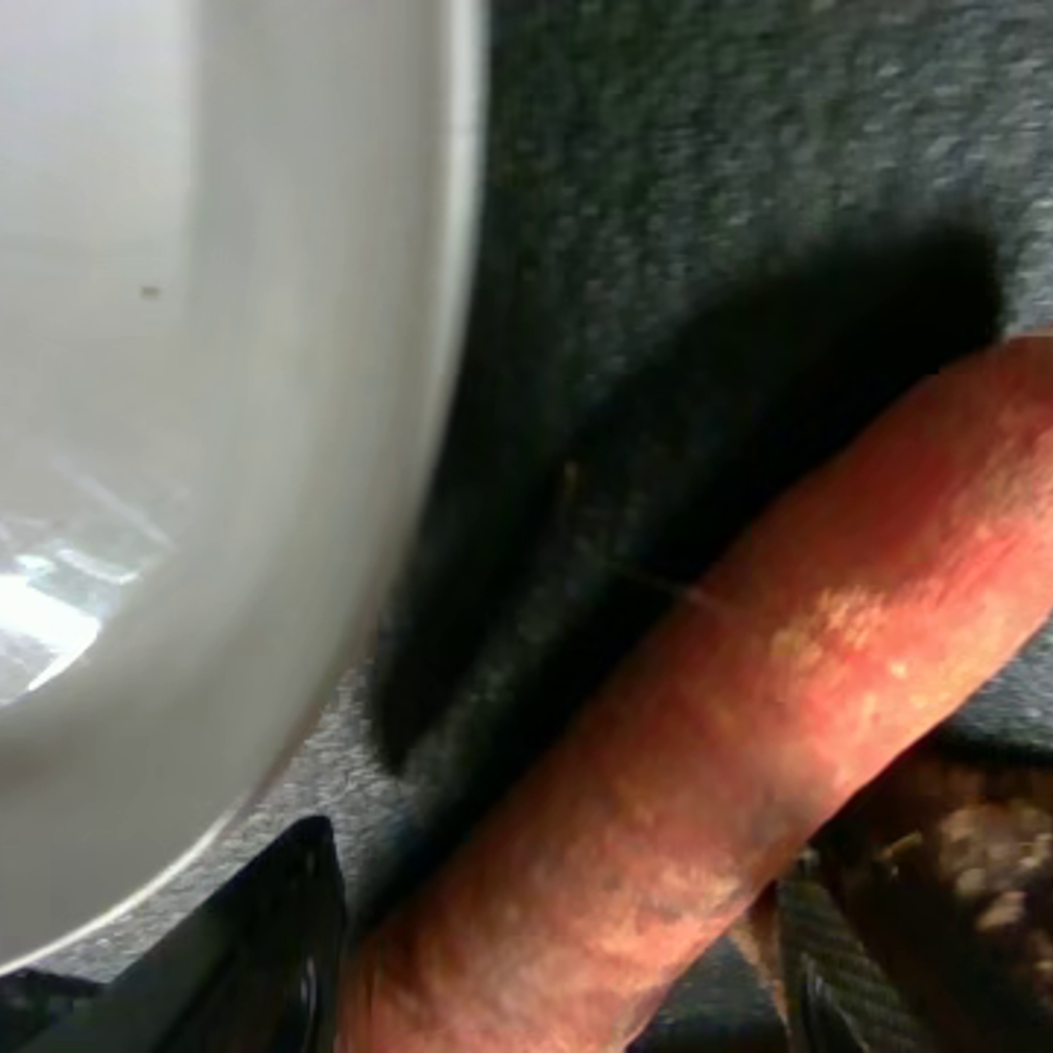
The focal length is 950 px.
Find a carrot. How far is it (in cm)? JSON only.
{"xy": [887, 586], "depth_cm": 7.0}
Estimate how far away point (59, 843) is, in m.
0.099
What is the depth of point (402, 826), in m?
0.109
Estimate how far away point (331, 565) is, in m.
0.082
